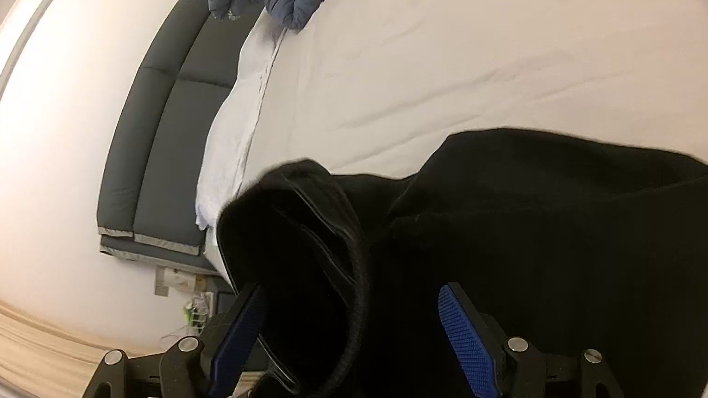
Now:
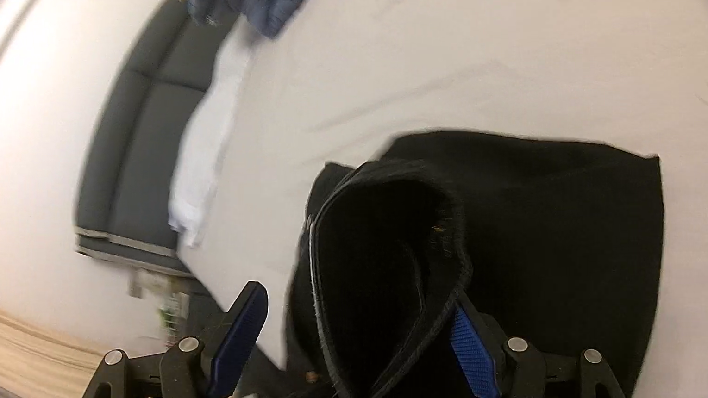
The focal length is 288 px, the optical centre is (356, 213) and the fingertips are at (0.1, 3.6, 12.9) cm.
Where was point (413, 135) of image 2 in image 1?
[476, 132]
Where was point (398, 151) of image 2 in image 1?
[455, 150]
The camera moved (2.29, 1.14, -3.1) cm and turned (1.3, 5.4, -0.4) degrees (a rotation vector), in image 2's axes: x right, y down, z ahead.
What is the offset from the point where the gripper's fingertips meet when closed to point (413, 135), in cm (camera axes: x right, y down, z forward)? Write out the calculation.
In image 1: (476, 132)
Lens distortion: too large to triangulate
Depth ≈ 28.2 cm
Right of the camera ≈ 5.9 cm
Down from the camera ≈ -8.0 cm
Offset = (right, down, depth) − fingertips = (5.9, -8.0, 28.2) − (0.1, 3.6, 12.9) = (5.8, -11.6, 15.3) cm
Between the fingers? no
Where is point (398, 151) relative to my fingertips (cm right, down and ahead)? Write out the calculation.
In image 1: (455, 150)
Lens distortion: too large to triangulate
Depth ≈ 29.3 cm
Right of the camera ≈ 4.5 cm
Down from the camera ≈ -6.5 cm
Offset = (right, down, depth) − fingertips = (4.5, -6.5, 29.3) − (0.1, 3.6, 12.9) = (4.4, -10.1, 16.4) cm
Between the fingers? no
